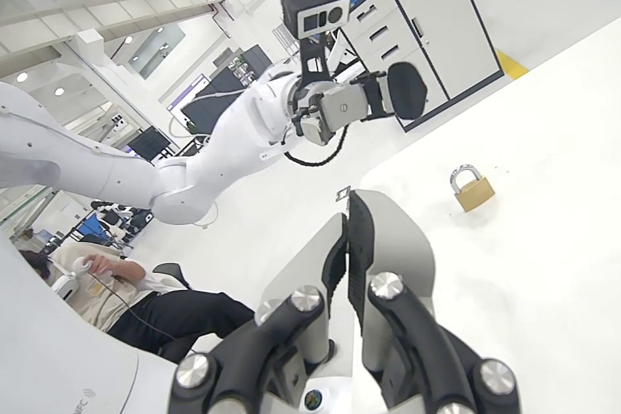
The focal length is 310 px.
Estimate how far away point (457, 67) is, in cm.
200.7
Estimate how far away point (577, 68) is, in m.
0.459
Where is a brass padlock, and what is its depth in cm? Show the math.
Pixel: (476, 191)
Edge pixels: (455, 195), (484, 177)
Size in pixels = √((484 - 455)² + (195 - 177)²) = 34 px
True size ≈ 4.1 cm
Distance from the camera = focal length × true size / size in pixels = 310 × 4.1 / 34 = 37.4 cm
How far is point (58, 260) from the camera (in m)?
1.185
